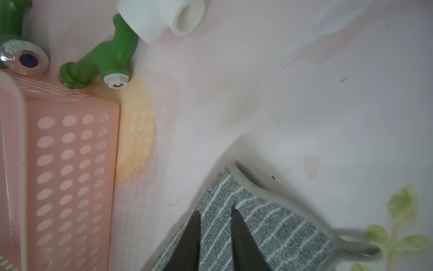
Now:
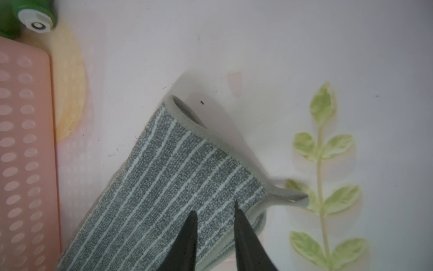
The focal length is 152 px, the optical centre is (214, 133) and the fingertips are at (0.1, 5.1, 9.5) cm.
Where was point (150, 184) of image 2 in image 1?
[213, 240]
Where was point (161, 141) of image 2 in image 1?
[224, 202]
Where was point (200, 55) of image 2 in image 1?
[276, 135]
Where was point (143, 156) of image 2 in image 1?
[206, 216]
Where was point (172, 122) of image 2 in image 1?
[239, 188]
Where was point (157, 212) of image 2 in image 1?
[220, 265]
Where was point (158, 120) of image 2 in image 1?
[223, 185]
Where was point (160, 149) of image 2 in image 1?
[222, 209]
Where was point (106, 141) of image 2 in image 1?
[167, 191]
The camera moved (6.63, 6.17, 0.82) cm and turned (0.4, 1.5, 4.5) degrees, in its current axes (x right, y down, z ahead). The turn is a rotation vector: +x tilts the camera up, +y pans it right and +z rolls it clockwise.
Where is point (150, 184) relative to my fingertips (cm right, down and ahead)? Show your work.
In image 1: (213, 240)
Lens distortion: small
With the camera's turn undone = (213, 240) rotated by (-0.4, -1.5, -4.5) degrees = (217, 241)
Parallax in x = 217 - 150 = 67 px
Pixels from centre = 217 - 214 = 3 px
Depth = (focal length · move right - pixels from centre · move ahead) / parallax = (152 · 6.63 - 3 · 0.82) / 67 = (1007.76 - 2.46) / 67 = 1005.3 / 67 = 15.0 cm
Right of the camera ≈ -6.3 cm
Down from the camera ≈ 4.7 cm
From the fingertips = (right, down, depth) - fingertips = (-6.3, 4.7, 15.0) - (0.1, 5.1, 9.5) = (-6.4, -0.4, 5.5) cm
Would the fingertips close on that exact spot? no
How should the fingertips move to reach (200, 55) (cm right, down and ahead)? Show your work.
In image 1: (276, 135)
Lens distortion: small
With the camera's turn undone = (276, 135) rotated by (-0.4, -1.5, -4.5) degrees = (271, 131)
Parallax in y = 131 - 55 = 76 px
Pixels from centre = 131 - 133 = -2 px
Depth = (focal length · move down - pixels from centre · move ahead) / parallax = (152 · 6.17 - (-2) · 0.82) / 76 = (937.84 - (-1.64)) / 76 = 939.48 / 76 = 12.4 cm
Right of the camera ≈ -1.2 cm
Down from the camera ≈ -5.9 cm
From the fingertips = (right, down, depth) - fingertips = (-1.2, -5.9, 12.4) - (0.1, 5.1, 9.5) = (-1.3, -11.0, 2.9) cm
Would the fingertips close on that exact spot? no
